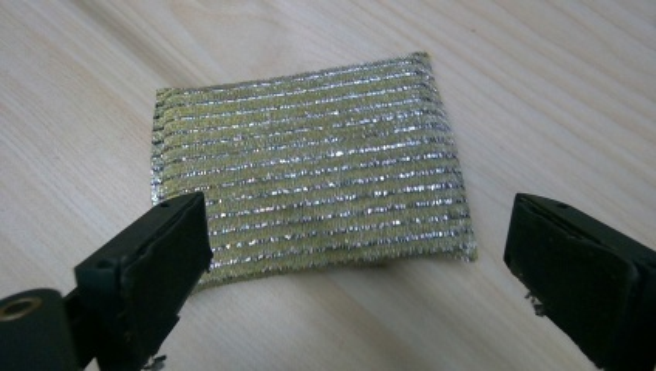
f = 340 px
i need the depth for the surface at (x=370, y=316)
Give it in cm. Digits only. 14
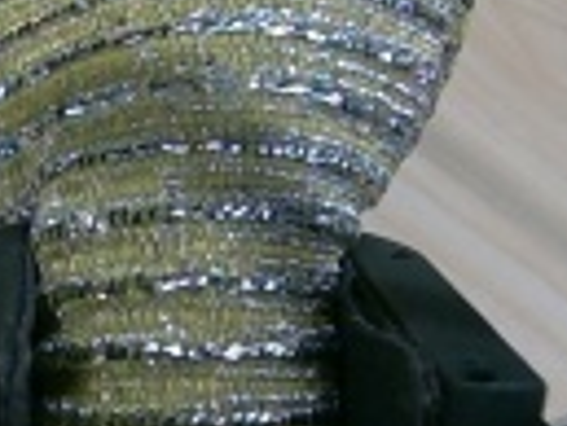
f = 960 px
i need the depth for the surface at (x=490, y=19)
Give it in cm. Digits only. 27
